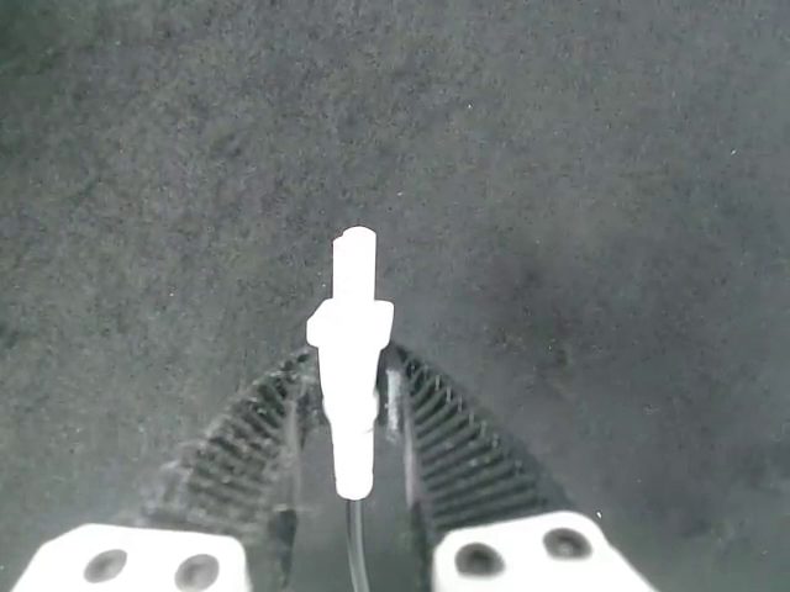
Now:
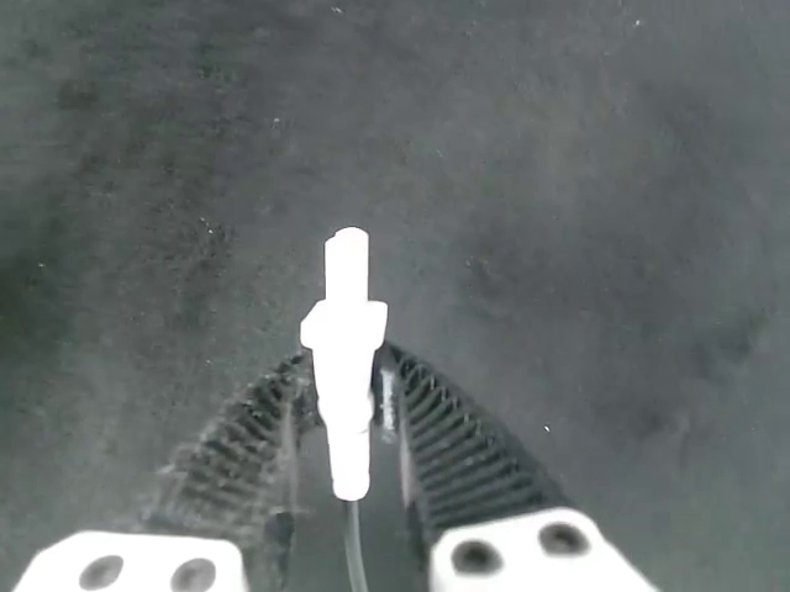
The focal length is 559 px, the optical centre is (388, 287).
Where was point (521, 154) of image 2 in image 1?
[610, 256]
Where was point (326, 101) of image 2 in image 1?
[442, 186]
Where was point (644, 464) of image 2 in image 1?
[688, 564]
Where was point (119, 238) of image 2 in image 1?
[239, 284]
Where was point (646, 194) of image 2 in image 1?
[720, 307]
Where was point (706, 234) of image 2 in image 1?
[771, 352]
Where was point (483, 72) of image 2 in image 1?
[586, 178]
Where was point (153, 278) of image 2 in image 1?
[263, 324]
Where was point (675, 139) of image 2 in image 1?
[752, 261]
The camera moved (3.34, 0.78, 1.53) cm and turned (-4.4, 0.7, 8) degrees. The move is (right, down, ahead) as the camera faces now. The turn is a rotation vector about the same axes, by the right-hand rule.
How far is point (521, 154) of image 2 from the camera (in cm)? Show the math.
In image 1: (610, 256)
Lens distortion: small
Without the rotation = (610, 256) rotated by (4.4, -0.7, -8) degrees = (595, 183)
Shift in x = 595 − 521 = 74 px
Pixels from centre = 595 − 388 = 207 px
Depth = (focal length × move right − pixels from centre × move ahead) ÷ shift = (559 × 3.34 − 207 × 1.53) ÷ 74 = (1867.06 − 316.71) ÷ 74 = 1550.35 ÷ 74 = 21.0 cm
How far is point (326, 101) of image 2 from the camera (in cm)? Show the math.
In image 1: (442, 186)
Lens distortion: small
Without the rotation = (442, 186) rotated by (4.4, -0.7, -8) degrees = (418, 135)
Shift in x = 418 − 326 = 92 px
Pixels from centre = 418 − 388 = 30 px
Depth = (focal length × move right − pixels from centre × move ahead) ÷ shift = (559 × 3.34 − 30 × 1.53) ÷ 92 = (1867.06 − 45.9) ÷ 92 = 1821.16 ÷ 92 = 19.8 cm
